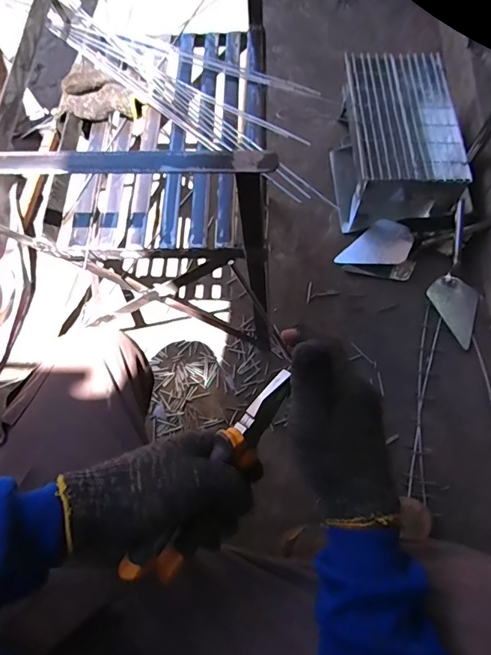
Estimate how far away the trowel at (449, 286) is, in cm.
96.7
